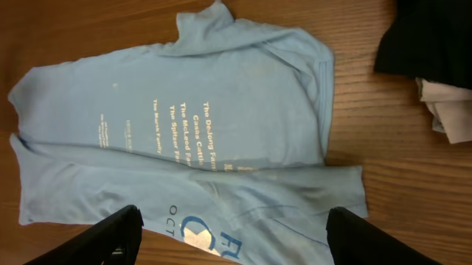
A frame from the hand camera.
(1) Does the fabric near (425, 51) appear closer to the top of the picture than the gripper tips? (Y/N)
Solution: Y
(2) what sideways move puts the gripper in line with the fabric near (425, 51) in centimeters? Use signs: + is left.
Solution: -16.0
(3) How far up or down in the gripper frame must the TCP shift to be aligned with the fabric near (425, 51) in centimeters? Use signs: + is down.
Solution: -4.9
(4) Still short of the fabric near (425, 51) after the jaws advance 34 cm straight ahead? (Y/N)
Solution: N
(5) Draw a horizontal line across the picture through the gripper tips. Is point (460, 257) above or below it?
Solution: below
